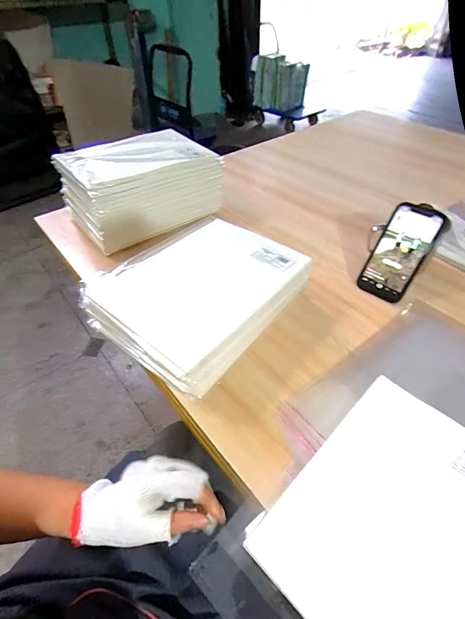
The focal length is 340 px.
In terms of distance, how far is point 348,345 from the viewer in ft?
1.627

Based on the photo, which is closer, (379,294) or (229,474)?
(229,474)

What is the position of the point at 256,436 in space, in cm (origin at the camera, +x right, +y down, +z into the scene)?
(2.8, 15.0, 39.7)

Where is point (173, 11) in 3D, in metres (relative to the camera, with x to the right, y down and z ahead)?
(-0.358, -1.796, 2.035)

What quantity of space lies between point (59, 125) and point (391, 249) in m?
2.622

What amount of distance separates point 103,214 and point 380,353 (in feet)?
1.631

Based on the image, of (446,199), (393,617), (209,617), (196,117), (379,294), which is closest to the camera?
(393,617)

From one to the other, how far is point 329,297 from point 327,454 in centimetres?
26.9

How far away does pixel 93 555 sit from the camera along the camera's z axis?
1.409 feet

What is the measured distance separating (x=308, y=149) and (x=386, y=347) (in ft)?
2.335

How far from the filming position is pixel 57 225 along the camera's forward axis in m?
0.734

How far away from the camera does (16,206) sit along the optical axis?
2.216 meters

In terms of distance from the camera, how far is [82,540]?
0.330 m

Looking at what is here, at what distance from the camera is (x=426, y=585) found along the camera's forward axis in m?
0.301

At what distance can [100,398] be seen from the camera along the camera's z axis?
1387 mm

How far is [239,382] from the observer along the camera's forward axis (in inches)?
17.55

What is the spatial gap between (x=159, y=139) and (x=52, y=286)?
1.376m

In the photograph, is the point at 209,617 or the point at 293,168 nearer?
the point at 209,617

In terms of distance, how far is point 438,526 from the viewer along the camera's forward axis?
0.327 m

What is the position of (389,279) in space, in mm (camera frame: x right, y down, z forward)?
(254, -49, 547)

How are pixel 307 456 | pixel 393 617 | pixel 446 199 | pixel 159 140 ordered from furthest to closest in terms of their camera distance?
1. pixel 446 199
2. pixel 159 140
3. pixel 307 456
4. pixel 393 617

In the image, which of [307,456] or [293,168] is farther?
[293,168]

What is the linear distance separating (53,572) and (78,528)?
151 millimetres
